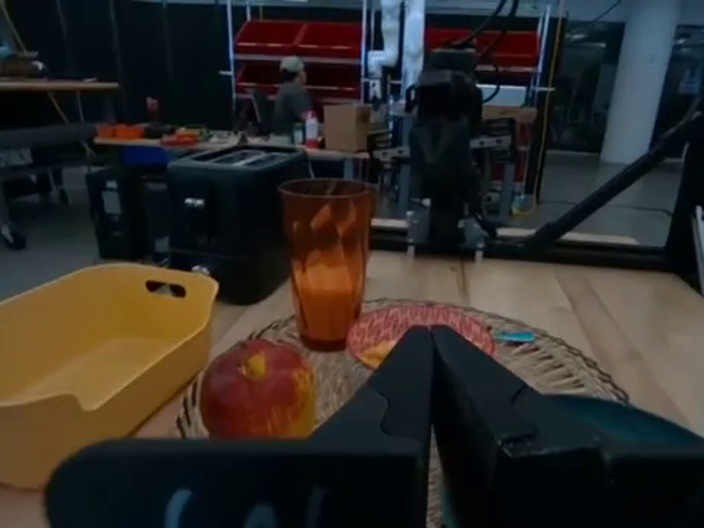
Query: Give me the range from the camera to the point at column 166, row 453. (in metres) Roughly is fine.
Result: Close to 0.04 metres.
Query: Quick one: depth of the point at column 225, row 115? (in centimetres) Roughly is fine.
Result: The camera is 462 centimetres from the point at column 225, row 115.
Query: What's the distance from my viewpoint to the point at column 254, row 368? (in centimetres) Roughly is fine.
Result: Around 31 centimetres.
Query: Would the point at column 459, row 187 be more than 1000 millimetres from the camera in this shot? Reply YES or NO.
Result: NO
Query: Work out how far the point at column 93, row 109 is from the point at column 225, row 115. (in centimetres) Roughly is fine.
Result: Roughly 109 centimetres.
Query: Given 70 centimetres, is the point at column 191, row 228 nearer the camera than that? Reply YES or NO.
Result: YES
